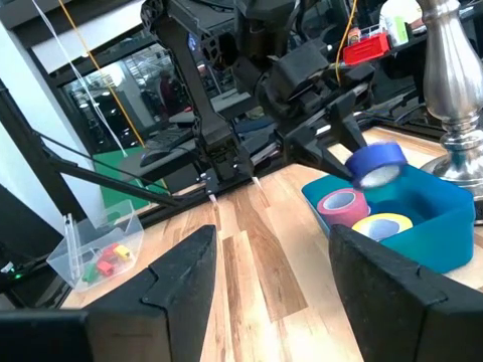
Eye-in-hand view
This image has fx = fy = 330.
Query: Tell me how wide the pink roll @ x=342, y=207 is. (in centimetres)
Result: 5.0
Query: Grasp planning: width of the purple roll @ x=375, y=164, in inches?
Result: 2.1
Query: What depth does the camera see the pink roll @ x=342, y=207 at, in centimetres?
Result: 35.7
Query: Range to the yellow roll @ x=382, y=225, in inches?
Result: 13.1
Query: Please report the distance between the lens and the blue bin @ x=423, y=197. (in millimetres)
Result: 380
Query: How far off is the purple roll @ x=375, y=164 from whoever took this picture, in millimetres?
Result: 334
